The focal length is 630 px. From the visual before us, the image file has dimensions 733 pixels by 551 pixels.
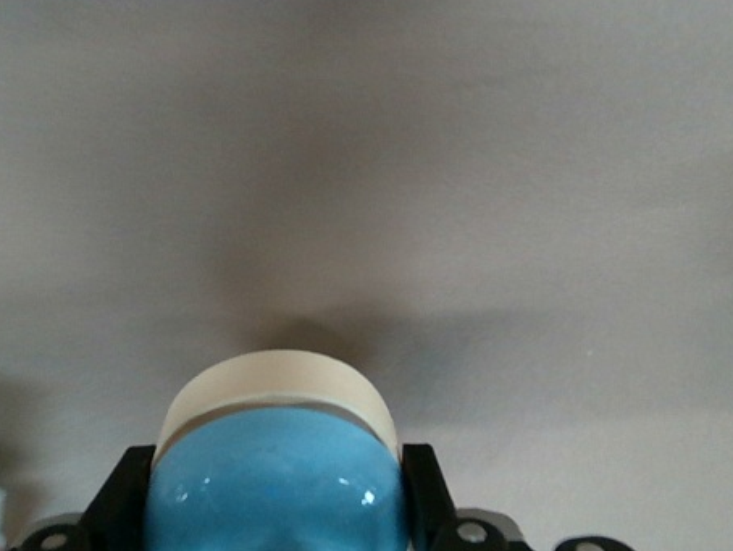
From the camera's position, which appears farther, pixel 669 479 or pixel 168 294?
pixel 669 479

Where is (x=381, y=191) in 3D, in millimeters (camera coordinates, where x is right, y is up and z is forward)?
(3, 18, 137)

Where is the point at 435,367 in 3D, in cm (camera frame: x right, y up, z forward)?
(1.8, -2.4, 16.6)

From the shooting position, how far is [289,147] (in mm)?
131

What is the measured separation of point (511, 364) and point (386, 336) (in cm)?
3.4

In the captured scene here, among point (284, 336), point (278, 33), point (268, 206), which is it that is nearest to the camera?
point (278, 33)

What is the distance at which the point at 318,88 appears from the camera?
123 mm

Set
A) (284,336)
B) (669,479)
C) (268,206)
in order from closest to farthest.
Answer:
1. (268,206)
2. (284,336)
3. (669,479)

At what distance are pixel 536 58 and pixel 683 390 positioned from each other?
101 millimetres

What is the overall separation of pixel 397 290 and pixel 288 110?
5.1cm

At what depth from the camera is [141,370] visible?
0.166 meters

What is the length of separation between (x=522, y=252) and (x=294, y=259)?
0.053 m

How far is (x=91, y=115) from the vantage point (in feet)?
0.410

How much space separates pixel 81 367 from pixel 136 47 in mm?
90

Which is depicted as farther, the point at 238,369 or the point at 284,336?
the point at 284,336

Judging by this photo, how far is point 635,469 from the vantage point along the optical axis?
190mm

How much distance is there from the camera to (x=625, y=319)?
15.8 cm

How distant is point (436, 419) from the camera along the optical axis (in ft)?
0.580

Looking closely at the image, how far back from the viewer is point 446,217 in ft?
0.463

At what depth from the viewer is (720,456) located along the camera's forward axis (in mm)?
187

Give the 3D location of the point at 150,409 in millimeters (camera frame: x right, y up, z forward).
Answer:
(-61, -38, 174)

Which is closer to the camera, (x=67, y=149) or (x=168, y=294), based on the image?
(x=67, y=149)

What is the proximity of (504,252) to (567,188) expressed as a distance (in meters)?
0.020
